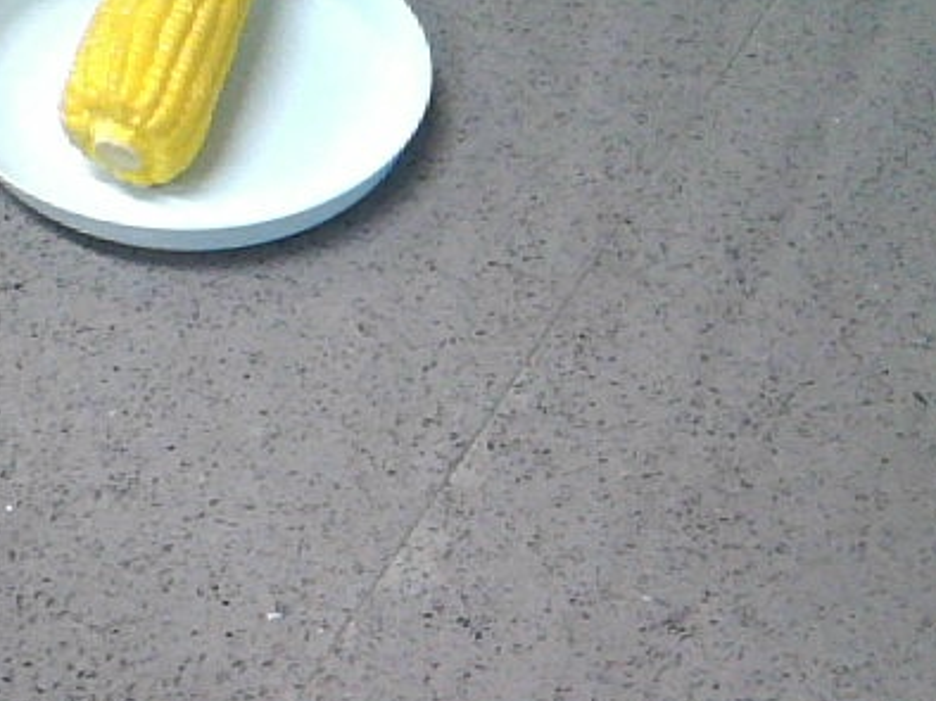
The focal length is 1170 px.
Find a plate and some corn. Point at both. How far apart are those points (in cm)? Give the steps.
Plate: pixel (329, 89), depth: about 46.9 cm
Corn: pixel (153, 60), depth: about 40.7 cm
Offset across the image: about 5.9 cm
Depth offset = 46.9 - 40.7 = 6.2 cm
Total distance = sqrt(offset across the image^2 + depth offset^2) = sqrt(5.9^2 + 6.2^2) = 8.6 cm
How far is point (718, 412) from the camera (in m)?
0.398
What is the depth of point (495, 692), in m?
0.335
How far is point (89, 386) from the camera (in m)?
0.384
